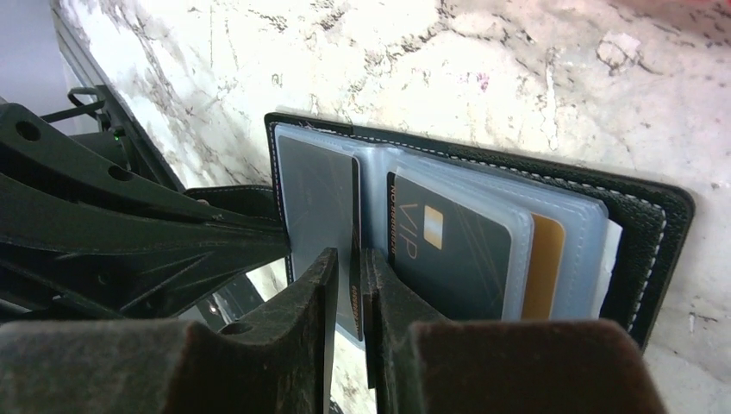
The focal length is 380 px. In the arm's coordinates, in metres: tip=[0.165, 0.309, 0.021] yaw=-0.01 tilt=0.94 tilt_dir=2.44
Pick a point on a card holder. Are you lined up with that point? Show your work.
Card holder: at (651, 207)
Spot straight below the gripper: (355, 253)
Gap right in the image ≈ 0.091 m
Gap up in the image ≈ 0.041 m
Image right, in the arm's axes = (cos(yaw), sin(yaw)) = (cos(-0.01), sin(-0.01)) = (1.000, -0.010)
Image up, in the arm's axes = (-sin(yaw), cos(yaw)) = (0.010, 1.000)
Move = gap right × image right + gap up × image up = 0.091 × (1.000, -0.010) + 0.041 × (0.010, 1.000) = (0.091, 0.040) m
Target = tip + move = (0.165, 0.309) + (0.091, 0.040) = (0.256, 0.349) m
Distance to move = √(0.091² + 0.040²) = 0.099 m
Lined up (within 0.02 m)? 0.099 ≥ 0.02, so no
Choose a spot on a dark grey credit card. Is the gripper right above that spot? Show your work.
Dark grey credit card: at (447, 243)
Spot straight below the gripper: (355, 253)
Gap right in the image ≈ 0.045 m
Gap up in the image ≈ 0.019 m
Image right, in the arm's axes = (cos(yaw), sin(yaw)) = (cos(-0.01), sin(-0.01)) = (1.000, -0.010)
Image up, in the arm's axes = (-sin(yaw), cos(yaw)) = (0.010, 1.000)
Move = gap right × image right + gap up × image up = 0.045 × (1.000, -0.010) + 0.019 × (0.010, 1.000) = (0.045, 0.019) m
Target = tip + move = (0.165, 0.309) + (0.045, 0.019) = (0.210, 0.328) m
Distance to move = √(0.045² + 0.019²) = 0.049 m
Lined up (within 0.02 m)? 0.049 ≥ 0.02, so no
